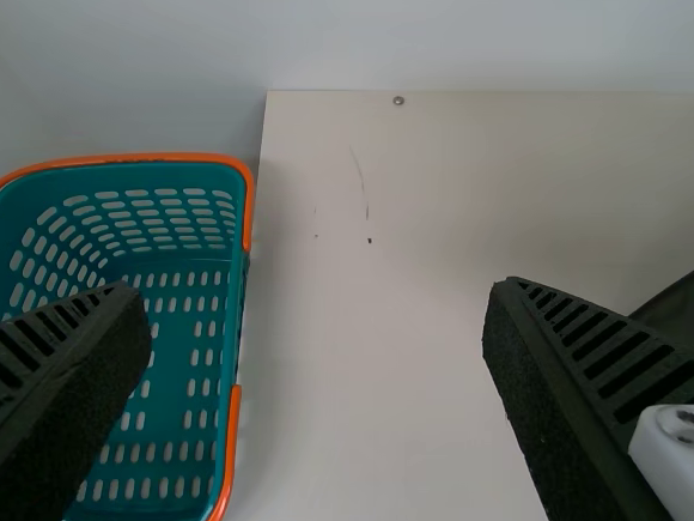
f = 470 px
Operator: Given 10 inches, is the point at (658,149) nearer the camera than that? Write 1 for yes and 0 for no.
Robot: 0
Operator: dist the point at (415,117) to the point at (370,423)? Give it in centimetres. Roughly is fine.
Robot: 38
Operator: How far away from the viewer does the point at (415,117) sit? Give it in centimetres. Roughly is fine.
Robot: 60
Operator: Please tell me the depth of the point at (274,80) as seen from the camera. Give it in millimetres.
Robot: 611
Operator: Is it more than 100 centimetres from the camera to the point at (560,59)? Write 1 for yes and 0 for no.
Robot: 0
